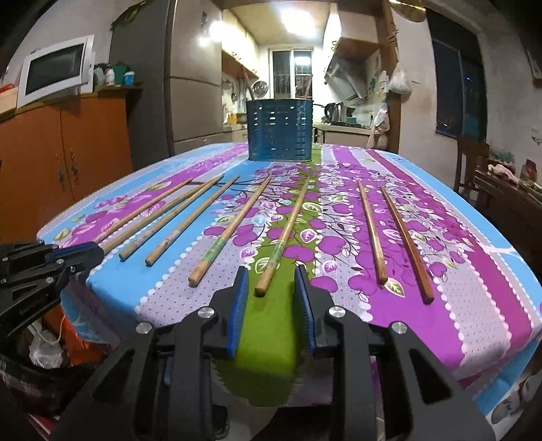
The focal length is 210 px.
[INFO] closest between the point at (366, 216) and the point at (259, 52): The point at (366, 216)
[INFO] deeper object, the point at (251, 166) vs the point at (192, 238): The point at (251, 166)
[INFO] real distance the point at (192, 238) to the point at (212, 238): 1.9 centimeters
